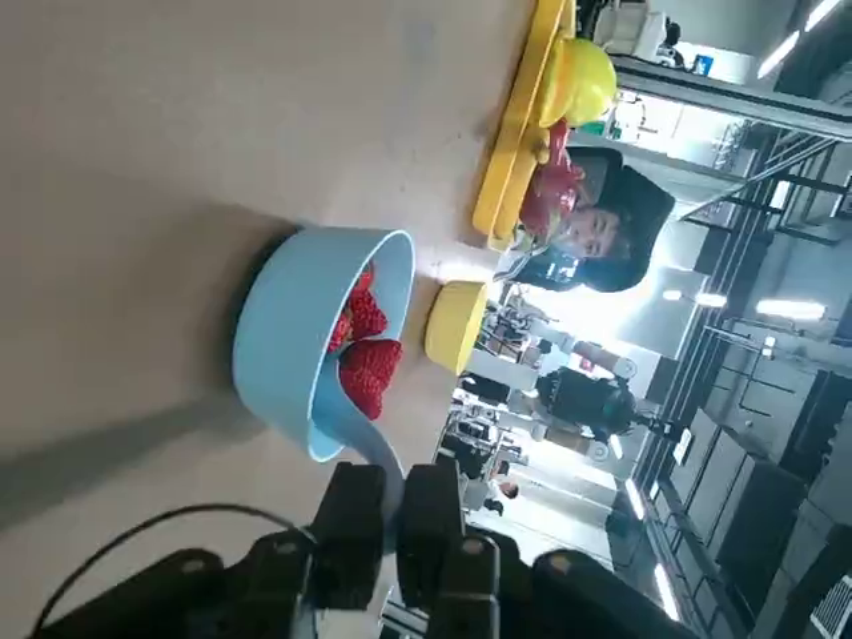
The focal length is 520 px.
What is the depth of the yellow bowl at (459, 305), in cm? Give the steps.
Actual size ≈ 10.2 cm
Edges: (443, 365), (465, 280)
Size in pixels = √((465 - 443)² + (365 - 280)²) = 88 px
Depth = focal length · actual size / size in pixels = 520 · 10.2 / 88 = 60.3 cm
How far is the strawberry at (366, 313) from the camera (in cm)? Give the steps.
Actual size ≈ 2.5 cm
Edges: (362, 291), (371, 336)
Size in pixels = √((371 - 362)² + (336 - 291)²) = 46 px
Depth = focal length · actual size / size in pixels = 520 · 2.5 / 46 = 28.3 cm
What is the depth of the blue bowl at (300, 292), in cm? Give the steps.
Actual size ≈ 9.3 cm
Edges: (288, 435), (348, 228)
Size in pixels = √((348 - 288)² + (435 - 228)²) = 216 px
Depth = focal length · actual size / size in pixels = 520 · 9.3 / 216 = 22.4 cm
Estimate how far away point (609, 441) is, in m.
2.480
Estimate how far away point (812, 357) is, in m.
5.186
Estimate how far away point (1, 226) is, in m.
0.122
